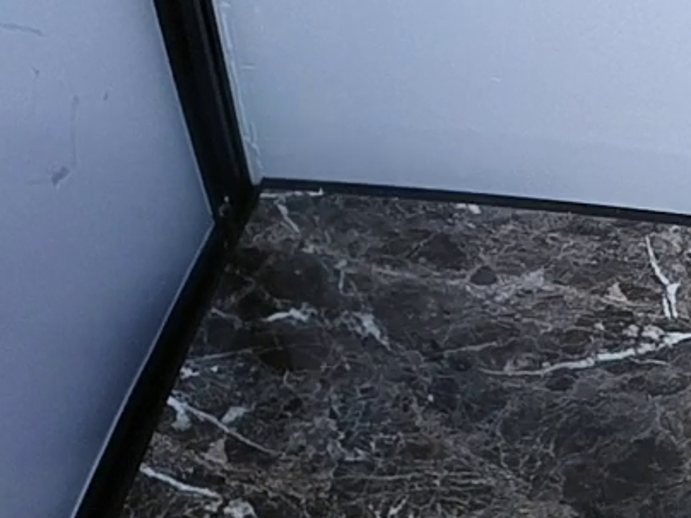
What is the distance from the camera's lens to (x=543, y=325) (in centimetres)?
32.1

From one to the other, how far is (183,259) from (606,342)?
0.957 ft

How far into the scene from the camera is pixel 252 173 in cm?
46.8

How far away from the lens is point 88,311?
310 millimetres

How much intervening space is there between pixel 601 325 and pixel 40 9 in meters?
0.348

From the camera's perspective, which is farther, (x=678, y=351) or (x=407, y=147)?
(x=407, y=147)

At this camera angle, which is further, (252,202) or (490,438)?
(252,202)

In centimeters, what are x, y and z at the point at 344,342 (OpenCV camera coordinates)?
(0.0, 4.7, 32.5)

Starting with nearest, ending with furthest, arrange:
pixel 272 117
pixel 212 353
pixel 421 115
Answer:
pixel 212 353 → pixel 421 115 → pixel 272 117

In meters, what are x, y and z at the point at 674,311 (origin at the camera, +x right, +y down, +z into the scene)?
(0.198, 0.032, 0.315)

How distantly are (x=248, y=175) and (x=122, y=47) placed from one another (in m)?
0.163

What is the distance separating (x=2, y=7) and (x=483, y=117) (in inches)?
12.03

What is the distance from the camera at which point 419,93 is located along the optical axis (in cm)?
39.0

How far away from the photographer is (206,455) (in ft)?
0.928

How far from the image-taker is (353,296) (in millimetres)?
349

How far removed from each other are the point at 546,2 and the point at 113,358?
1.125 feet

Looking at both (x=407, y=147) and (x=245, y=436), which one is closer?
(x=245, y=436)

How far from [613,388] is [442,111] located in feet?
0.713

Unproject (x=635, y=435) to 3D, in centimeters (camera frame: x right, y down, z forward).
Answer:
(14.8, 9.0, 26.7)

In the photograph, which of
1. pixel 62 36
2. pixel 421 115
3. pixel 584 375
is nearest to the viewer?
pixel 62 36

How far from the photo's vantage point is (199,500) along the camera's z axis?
265 millimetres

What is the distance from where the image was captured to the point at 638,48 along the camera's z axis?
0.329 metres

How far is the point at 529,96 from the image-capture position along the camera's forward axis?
37.3 cm
